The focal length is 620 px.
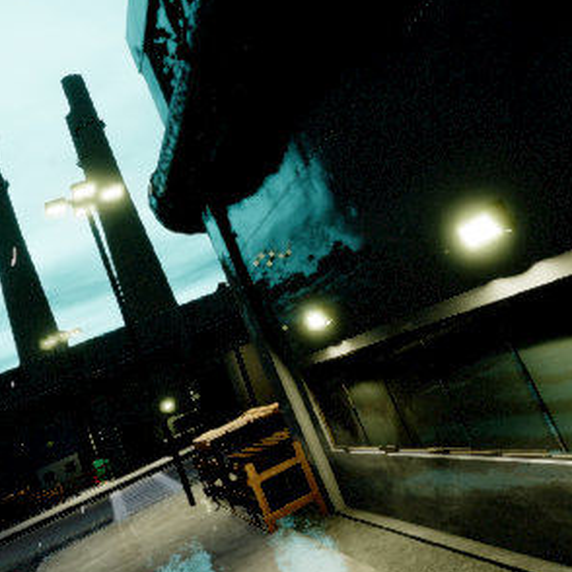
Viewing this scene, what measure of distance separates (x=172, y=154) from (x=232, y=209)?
2.46 m

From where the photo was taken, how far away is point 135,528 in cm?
1915

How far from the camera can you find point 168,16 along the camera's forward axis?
36.3ft

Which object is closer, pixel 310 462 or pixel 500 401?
pixel 500 401

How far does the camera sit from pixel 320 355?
34.4 feet

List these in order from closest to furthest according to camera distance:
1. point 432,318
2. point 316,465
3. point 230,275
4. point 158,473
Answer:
1. point 432,318
2. point 316,465
3. point 230,275
4. point 158,473

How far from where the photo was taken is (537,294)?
558 cm

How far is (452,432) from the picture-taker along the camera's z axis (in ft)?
25.7

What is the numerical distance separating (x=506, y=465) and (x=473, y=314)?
5.26 feet

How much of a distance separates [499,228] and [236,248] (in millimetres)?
7384

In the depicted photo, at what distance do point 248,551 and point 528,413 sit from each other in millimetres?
6796

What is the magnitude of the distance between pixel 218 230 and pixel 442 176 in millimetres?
7241

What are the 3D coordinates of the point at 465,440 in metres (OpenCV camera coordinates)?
(2.03, 1.69, 7.61)

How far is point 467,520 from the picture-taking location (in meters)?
8.02

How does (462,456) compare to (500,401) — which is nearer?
(500,401)

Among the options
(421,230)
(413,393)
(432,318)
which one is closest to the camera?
(421,230)

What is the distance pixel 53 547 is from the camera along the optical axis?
81.4 ft

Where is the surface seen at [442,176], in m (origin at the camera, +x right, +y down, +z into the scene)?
(1.46, -1.07, 5.86)

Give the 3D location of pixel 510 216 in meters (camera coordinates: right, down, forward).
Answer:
(1.86, -0.61, 5.29)

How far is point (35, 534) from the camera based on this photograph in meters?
32.5

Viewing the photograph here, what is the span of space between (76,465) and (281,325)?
41363 mm

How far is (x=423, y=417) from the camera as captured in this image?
27.4 ft

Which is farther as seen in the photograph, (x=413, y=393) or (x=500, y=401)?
(x=413, y=393)
